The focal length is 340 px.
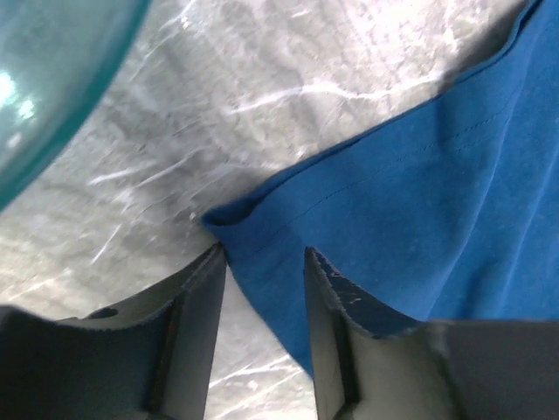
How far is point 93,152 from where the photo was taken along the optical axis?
117 mm

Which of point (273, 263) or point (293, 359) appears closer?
point (273, 263)

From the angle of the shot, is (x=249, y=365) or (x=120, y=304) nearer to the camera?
(x=120, y=304)

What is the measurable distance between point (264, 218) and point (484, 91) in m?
0.112

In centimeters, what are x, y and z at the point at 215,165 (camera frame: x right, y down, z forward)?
(-2.5, -1.8, 13.5)

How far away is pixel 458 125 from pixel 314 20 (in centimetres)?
8.2

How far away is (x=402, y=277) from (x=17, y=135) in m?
0.176

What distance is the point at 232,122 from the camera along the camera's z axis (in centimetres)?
13.0

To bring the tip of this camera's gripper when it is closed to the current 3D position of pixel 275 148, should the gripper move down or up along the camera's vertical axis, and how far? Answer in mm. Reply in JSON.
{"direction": "up", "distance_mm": 44}

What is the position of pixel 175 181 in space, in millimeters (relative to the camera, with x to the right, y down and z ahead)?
(-40, -12, 132)

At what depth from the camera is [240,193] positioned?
0.144 metres

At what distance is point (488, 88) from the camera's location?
0.488ft

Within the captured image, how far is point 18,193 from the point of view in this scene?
0.375ft

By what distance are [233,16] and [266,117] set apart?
0.037m

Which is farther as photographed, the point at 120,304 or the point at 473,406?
the point at 120,304

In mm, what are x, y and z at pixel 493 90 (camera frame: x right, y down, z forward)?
(95, -54, 149)

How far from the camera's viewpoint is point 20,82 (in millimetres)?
101

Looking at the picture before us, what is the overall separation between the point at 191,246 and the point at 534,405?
13.2 centimetres

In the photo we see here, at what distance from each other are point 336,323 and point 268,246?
0.085 meters

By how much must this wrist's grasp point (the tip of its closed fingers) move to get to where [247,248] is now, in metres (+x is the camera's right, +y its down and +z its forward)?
(-0.008, -0.001, 0.003)

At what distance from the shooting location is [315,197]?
0.507 ft

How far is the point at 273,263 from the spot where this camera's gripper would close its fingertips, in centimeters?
1.3

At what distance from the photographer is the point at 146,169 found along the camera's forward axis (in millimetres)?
126

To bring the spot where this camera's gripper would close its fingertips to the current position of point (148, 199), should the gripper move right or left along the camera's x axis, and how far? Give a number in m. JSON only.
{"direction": "left", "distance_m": 0.044}

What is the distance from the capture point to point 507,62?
0.148 m

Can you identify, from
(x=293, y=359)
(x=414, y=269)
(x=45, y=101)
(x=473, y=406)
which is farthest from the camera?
(x=293, y=359)

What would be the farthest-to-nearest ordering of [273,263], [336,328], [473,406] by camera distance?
[273,263] > [336,328] > [473,406]
